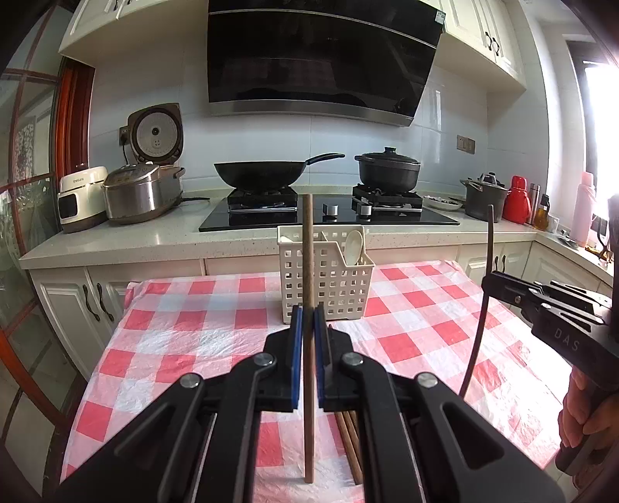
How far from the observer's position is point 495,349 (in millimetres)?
300

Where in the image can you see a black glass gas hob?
(329,213)

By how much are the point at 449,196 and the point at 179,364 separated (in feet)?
4.794

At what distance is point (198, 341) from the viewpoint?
0.338 metres

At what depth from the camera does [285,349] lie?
9.0 centimetres

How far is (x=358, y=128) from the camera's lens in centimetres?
101.5

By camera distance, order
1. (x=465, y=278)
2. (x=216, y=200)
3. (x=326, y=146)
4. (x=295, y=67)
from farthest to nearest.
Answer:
1. (x=326, y=146)
2. (x=216, y=200)
3. (x=295, y=67)
4. (x=465, y=278)

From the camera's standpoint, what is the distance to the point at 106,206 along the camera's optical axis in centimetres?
57.6

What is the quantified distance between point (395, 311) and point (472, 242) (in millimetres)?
447

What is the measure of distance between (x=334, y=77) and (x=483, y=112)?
113.9 centimetres

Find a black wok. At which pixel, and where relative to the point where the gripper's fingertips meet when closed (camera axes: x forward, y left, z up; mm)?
(259, 174), offset (523, 140, 265)

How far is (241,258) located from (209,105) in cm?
71.7

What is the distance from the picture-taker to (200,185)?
98.2 cm

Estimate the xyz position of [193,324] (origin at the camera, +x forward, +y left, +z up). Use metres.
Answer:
(0.375, 0.203, -0.122)

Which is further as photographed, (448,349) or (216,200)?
(216,200)

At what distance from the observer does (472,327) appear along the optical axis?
1.185 feet

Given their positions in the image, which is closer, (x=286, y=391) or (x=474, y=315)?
(x=286, y=391)

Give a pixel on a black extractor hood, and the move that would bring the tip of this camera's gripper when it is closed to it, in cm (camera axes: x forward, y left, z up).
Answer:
[321,58], offset (54.7, -5.0, 77.5)

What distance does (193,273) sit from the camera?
52.5cm

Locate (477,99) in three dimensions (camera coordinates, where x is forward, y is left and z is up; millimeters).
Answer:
(1018, -1114, 1019)
